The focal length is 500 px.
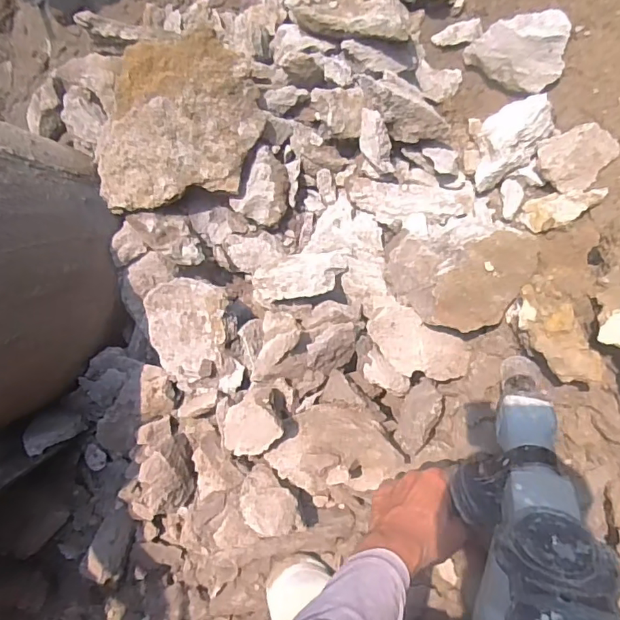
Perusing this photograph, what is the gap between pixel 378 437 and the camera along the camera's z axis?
25.86 inches

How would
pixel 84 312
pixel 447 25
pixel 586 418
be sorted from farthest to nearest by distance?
pixel 447 25 > pixel 84 312 > pixel 586 418

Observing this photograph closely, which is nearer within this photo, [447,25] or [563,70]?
[563,70]

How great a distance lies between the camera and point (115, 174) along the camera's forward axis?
2.374 ft

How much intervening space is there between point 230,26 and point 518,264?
0.64 meters

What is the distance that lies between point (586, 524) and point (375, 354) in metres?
0.36

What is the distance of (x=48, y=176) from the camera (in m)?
0.70

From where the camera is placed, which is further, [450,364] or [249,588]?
[249,588]

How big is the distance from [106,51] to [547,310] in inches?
30.70

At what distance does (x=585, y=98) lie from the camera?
0.75 meters

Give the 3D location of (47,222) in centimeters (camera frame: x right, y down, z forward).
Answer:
(-34.9, -11.6, 66.5)

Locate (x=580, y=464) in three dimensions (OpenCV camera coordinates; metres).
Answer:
(0.368, 0.210, 0.680)

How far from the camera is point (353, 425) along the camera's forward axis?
0.66 metres

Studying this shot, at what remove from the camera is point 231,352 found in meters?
0.77

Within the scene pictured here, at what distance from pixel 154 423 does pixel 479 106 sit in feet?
2.44

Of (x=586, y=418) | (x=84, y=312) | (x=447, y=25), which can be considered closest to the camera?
(x=586, y=418)

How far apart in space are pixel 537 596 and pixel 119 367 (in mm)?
648

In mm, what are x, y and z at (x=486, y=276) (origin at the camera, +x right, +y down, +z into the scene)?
(226, -42, 637)

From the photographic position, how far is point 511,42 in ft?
2.52

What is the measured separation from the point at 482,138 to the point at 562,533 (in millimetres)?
566

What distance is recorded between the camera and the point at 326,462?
0.65 meters

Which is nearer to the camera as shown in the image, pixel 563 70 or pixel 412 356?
pixel 412 356

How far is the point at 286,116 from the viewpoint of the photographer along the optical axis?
76.0 cm
